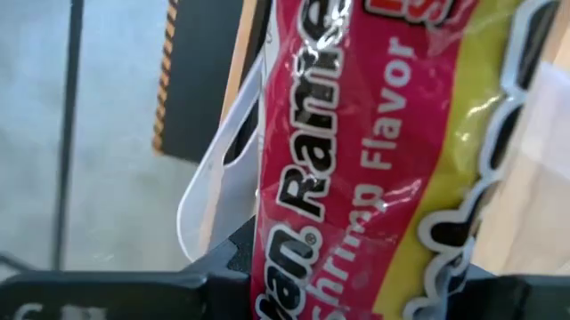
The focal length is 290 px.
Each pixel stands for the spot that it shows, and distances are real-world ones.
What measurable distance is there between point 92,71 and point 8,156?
2.357 ft

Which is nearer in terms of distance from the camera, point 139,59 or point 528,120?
point 528,120

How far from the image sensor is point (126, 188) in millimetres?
1281

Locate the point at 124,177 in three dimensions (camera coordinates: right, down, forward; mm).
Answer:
(-729, 63, 1278)

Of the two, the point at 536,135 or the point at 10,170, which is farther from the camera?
the point at 10,170

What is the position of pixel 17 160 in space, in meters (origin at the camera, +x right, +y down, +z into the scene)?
(-1.391, -0.014, 1.468)

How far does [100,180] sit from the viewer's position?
132.2cm

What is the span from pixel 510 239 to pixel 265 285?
6.67 inches

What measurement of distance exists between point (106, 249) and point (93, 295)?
161.0 centimetres

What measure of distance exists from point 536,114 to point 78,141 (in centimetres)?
162.4

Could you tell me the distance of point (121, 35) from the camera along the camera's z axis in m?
1.208

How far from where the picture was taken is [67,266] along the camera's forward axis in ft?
4.735

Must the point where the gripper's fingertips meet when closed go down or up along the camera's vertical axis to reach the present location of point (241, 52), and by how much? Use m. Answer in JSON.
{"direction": "up", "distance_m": 0.094}

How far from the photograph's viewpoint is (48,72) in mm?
1345

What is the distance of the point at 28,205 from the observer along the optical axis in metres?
1.479

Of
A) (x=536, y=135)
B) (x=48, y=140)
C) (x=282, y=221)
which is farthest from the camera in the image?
(x=48, y=140)

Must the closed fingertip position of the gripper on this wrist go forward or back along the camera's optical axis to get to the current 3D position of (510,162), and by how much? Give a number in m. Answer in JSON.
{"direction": "forward", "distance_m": 0.051}

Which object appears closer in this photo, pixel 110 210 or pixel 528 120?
pixel 528 120

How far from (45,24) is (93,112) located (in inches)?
18.79

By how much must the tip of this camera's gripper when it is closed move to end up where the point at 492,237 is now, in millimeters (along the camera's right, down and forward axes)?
(110, 25, 58)

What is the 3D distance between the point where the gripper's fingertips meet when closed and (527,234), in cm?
13.8

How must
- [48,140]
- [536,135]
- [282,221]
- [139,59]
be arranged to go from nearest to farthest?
1. [282,221]
2. [536,135]
3. [139,59]
4. [48,140]

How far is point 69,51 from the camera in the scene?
51.00 inches

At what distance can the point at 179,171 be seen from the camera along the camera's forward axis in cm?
118.9

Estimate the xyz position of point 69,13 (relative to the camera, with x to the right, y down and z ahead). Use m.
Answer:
(-0.973, -0.669, 1.274)

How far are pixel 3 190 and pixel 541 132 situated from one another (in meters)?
2.149

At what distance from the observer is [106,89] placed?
4.125 ft
